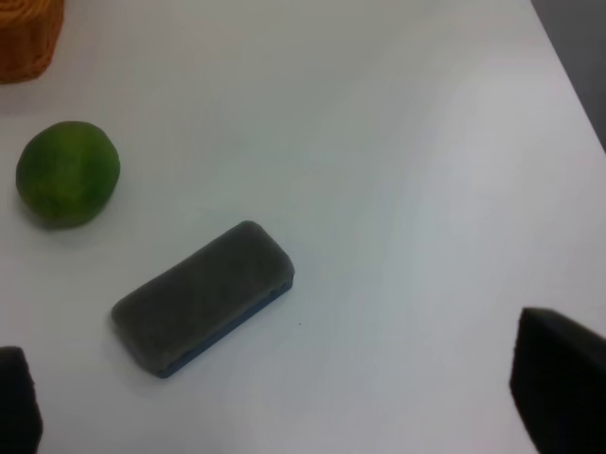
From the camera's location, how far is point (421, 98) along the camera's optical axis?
0.45 m

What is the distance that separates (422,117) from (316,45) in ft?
0.33

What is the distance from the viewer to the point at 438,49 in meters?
0.46

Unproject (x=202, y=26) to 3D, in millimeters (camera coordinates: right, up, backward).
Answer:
(-82, 158, -448)

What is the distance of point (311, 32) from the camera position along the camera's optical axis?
0.46 metres

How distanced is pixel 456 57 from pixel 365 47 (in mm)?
73

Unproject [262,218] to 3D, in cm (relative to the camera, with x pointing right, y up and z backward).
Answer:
(-3.1, 0.8, -38.8)

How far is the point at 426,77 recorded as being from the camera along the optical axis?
0.45 m

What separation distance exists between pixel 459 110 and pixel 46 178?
11.65 inches

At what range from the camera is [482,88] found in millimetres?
452

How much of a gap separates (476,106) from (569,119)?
74 millimetres

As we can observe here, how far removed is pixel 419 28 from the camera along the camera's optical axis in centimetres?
46.4

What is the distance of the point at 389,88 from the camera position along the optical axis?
44.5 cm

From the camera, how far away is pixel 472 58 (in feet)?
1.51
